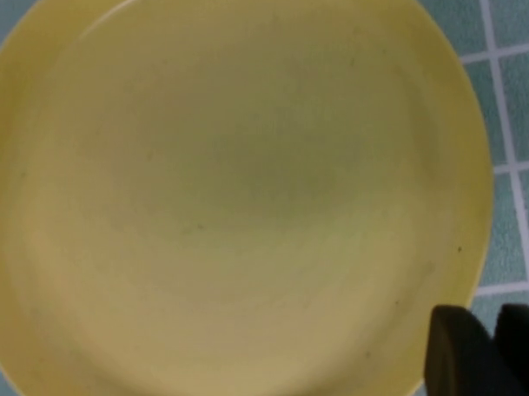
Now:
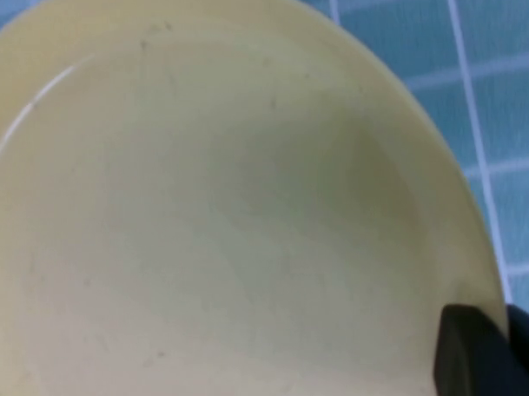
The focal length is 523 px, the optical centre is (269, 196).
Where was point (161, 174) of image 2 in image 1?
out of view
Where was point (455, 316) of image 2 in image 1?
on the gripper
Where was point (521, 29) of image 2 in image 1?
out of view
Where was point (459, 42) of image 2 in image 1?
out of view
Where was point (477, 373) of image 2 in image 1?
on the gripper
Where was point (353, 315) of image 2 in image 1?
out of view
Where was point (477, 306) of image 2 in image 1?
on the gripper
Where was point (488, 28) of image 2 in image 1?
out of view
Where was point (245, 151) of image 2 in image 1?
out of view
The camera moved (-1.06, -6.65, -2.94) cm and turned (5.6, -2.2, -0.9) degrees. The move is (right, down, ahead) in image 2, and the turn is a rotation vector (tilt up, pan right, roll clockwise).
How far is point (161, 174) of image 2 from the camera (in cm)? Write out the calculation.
Same point in image 1: out of view, so can't triangulate
Depth by eye ≈ 15.1 cm
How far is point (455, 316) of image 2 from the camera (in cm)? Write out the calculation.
Same point in image 1: it moves with the camera, so can't triangulate
Depth by eye ≈ 10.6 cm
